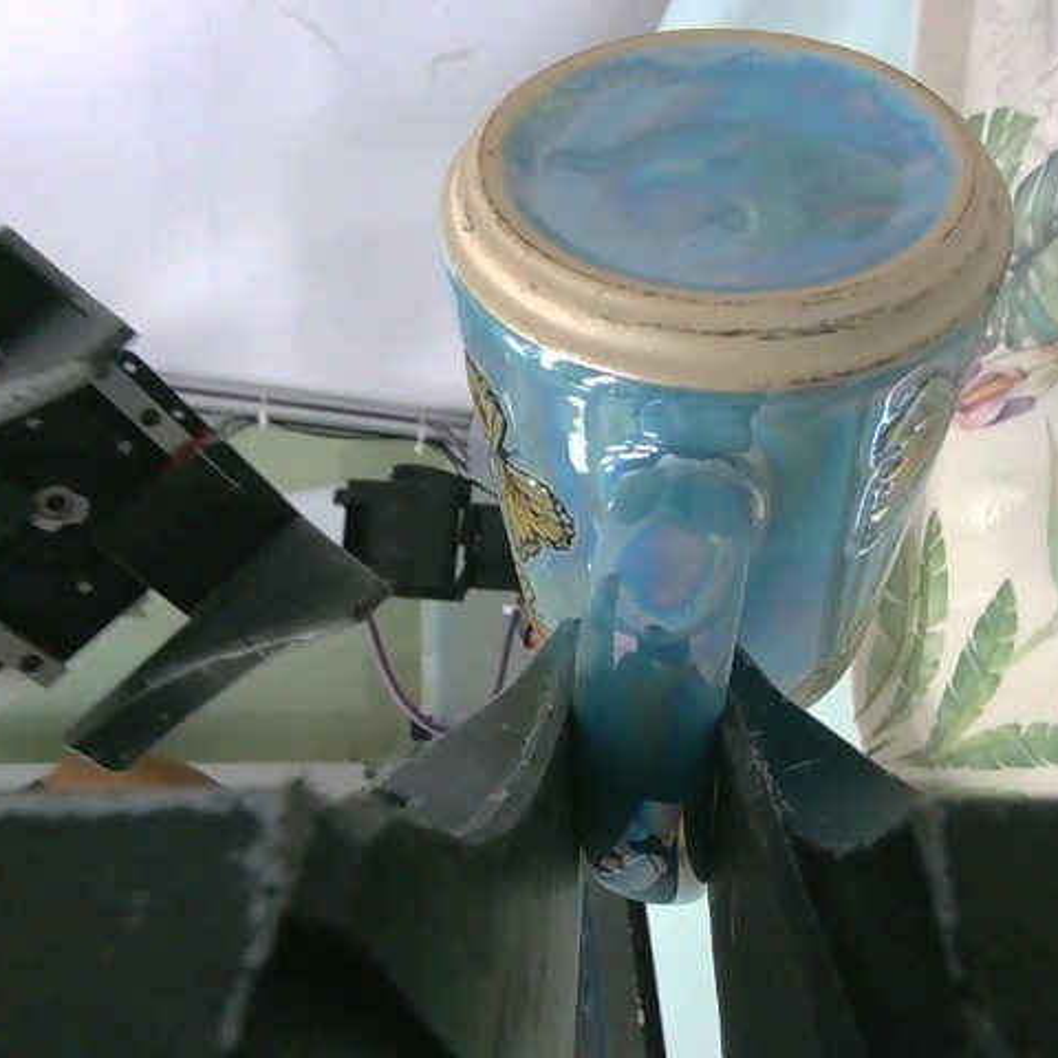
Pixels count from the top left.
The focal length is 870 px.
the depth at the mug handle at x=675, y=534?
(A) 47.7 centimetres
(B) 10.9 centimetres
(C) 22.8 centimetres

(B) 10.9 centimetres

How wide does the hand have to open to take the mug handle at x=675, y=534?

1.9 centimetres.

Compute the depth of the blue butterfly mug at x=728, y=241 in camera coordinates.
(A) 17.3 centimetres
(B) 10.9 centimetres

(B) 10.9 centimetres

